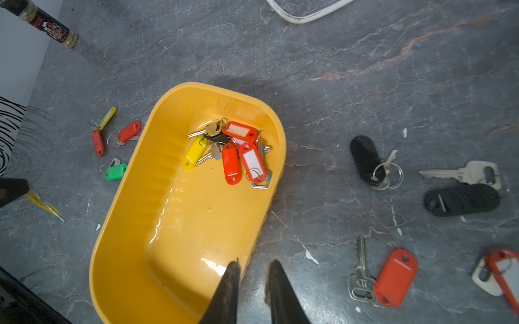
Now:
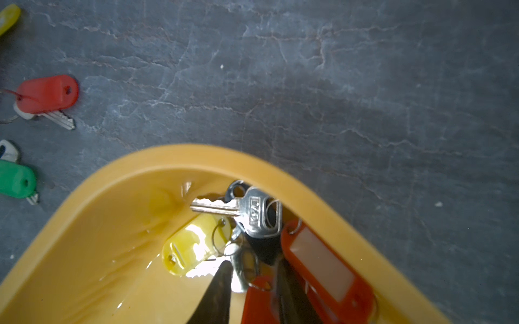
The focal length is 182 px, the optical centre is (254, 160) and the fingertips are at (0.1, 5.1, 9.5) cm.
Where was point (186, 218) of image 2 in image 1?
[188, 144]
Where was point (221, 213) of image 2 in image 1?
[200, 134]
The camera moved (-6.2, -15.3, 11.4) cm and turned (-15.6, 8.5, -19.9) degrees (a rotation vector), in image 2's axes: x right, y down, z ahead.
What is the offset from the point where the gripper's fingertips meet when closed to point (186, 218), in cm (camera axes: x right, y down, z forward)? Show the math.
Same point in image 1: (188, 144)
Lens distortion: small
Without the rotation = (188, 144) rotated by (15.6, -8.5, 19.9) degrees = (169, 58)
Parallax in y = 58 - 218 = -160 px
Pixels from centre = 58 - 160 = -102 px
Depth = (focal length · move down - pixels from centre · move ahead) / parallax = (182 · (-15.3) - (-102) · 11.4) / (-160) = (-2784.6 - (-1162.8)) / (-160) = -1621.8 / (-160) = 10.1 cm
Right of the camera ≈ -3.8 cm
Down from the camera ≈ 3.0 cm
From the fingertips = (right, down, depth) - fingertips = (-3.8, 3.0, 10.1) - (0.1, 5.1, 9.5) = (-3.9, -2.1, 0.6) cm
Would the fingertips close on that exact spot? maybe
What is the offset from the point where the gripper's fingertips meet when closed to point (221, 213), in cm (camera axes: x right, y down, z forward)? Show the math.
Same point in image 1: (200, 134)
Lens distortion: small
Without the rotation = (200, 134) rotated by (15.6, -8.5, 19.9) degrees = (186, 52)
Parallax in y = 52 - 213 = -161 px
Pixels from centre = 52 - 160 = -108 px
Depth = (focal length · move down - pixels from centre · move ahead) / parallax = (182 · (-15.3) - (-108) · 11.4) / (-161) = (-2784.6 - (-1231.2)) / (-161) = -1553.4 / (-161) = 9.6 cm
Right of the camera ≈ -1.7 cm
Down from the camera ≈ 2.6 cm
From the fingertips = (right, down, depth) - fingertips = (-1.7, 2.6, 9.6) - (0.1, 5.1, 9.5) = (-1.8, -2.5, 0.1) cm
Would the fingertips close on that exact spot? no
